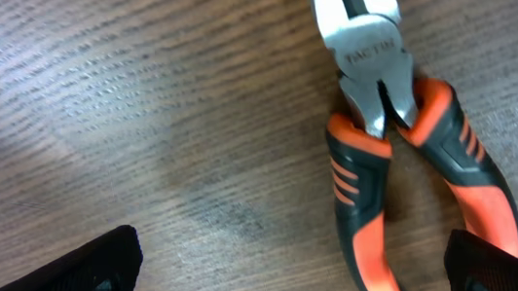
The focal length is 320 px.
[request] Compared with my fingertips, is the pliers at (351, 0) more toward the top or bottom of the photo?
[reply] Top.
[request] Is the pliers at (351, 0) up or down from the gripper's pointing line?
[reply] Up.
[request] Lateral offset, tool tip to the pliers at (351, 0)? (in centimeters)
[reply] Right: 1.4 cm.
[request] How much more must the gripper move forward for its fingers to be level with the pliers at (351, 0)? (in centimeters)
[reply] 0.7 cm.
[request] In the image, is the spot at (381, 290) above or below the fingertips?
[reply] Below.
